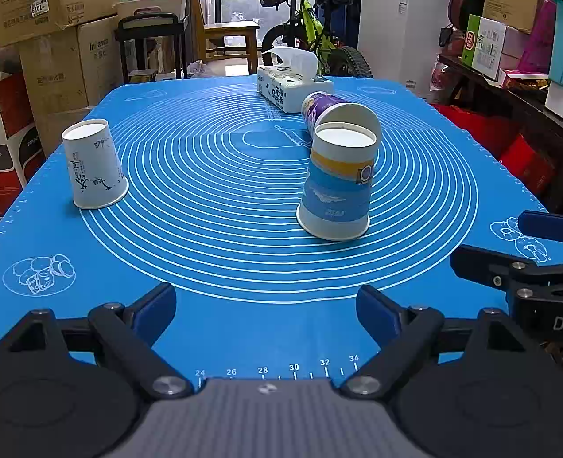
Where along the depth axis is pixel (127, 36), counting from the camera? Reply in plain English.
About 72.4cm from the camera.
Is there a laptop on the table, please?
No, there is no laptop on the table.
quick q: pixel (491, 138) farther from cam than the purple paper cup near (334, 113)? Yes or no?
Yes
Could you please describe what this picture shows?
A black gripper is in front of a table with a blue patterned cover, which holds several paper cups and a tissue box, with cardboard boxes and a bicycle in the background.
From the camera, how far is pixel (9, 217)? Reply in plain English.
The depth is 27.9cm.
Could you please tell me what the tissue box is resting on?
The blue-covered table
Seen from the camera, which is farther off, the blue mat near (223, 266) or the tissue box near (292, 87)? Reply in plain English.
That would be the tissue box.
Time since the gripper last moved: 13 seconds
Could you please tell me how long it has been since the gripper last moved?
13 seconds
